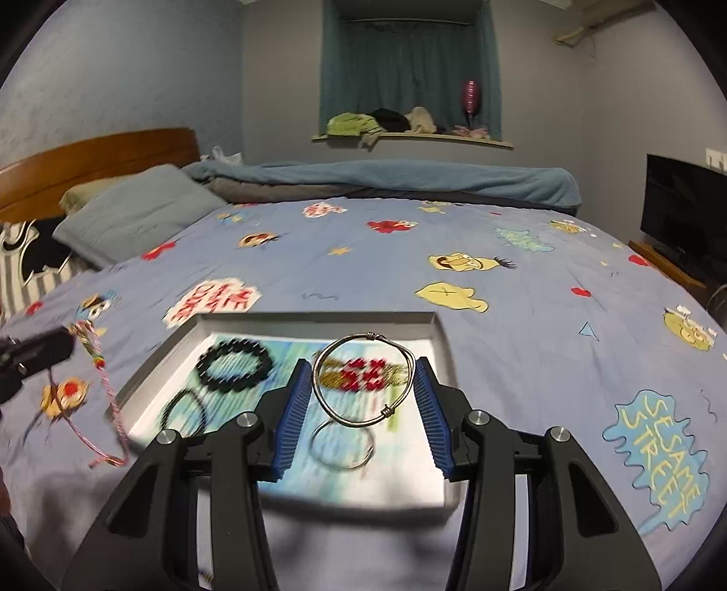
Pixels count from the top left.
line length the tray located at (435, 323) to the spot at (361, 141) (m): 2.1
the spot at (178, 97) or the spot at (267, 133) nearer camera: spot at (178, 97)
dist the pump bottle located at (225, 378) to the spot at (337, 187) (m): Pump bottle not visible
cartoon-print bed position in the image: (363, 259)
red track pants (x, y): Not visible
the spot at (271, 87) z distance from camera (m): 1.8
